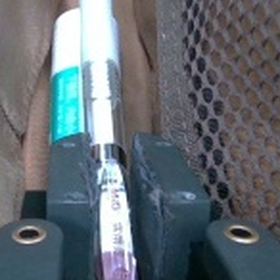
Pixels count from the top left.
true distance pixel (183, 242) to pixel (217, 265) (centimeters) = 1.1
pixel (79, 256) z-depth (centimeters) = 7.3
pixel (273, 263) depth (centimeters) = 6.6
